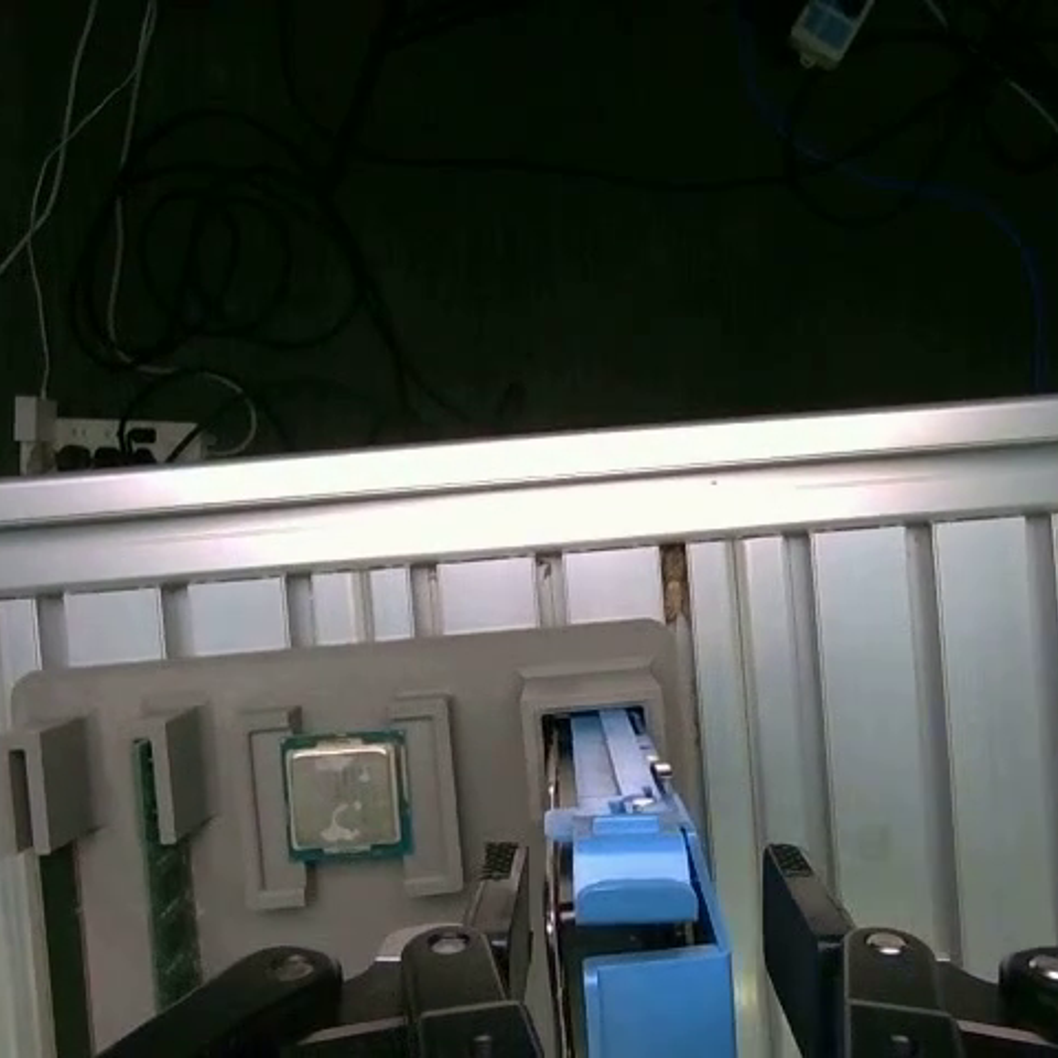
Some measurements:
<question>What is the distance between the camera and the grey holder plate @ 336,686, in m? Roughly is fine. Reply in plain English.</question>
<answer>The grey holder plate @ 336,686 lies at roughly 0.27 meters from the camera.</answer>
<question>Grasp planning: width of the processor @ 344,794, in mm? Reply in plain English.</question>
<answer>A grasp on the processor @ 344,794 requires a jaw opening of about 36 millimeters.</answer>
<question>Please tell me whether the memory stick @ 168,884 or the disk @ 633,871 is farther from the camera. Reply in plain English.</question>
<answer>In this photo, of the memory stick @ 168,884 and the disk @ 633,871, the more distant one is the memory stick.</answer>
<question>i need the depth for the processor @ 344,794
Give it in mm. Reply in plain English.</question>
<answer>From the viewpoint of this photo, the processor @ 344,794 is 257 millimeters away.</answer>
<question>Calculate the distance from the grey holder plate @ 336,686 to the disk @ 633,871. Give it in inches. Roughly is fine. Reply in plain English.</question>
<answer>A string stretched from the grey holder plate @ 336,686 to the disk @ 633,871 would measure 6 inches.</answer>
